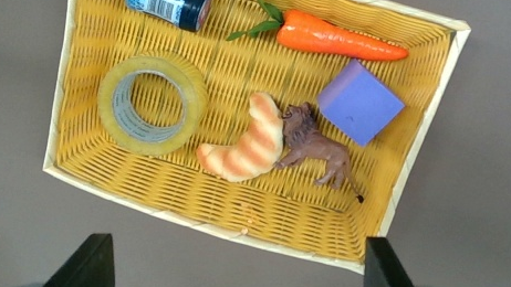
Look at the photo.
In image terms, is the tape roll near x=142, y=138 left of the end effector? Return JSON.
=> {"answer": true}
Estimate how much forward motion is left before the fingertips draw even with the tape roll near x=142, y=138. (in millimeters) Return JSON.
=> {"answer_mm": 313}
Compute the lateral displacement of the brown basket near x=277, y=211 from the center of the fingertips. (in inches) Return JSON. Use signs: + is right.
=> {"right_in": 0.8}
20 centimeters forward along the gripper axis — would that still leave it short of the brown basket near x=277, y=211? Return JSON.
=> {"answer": true}
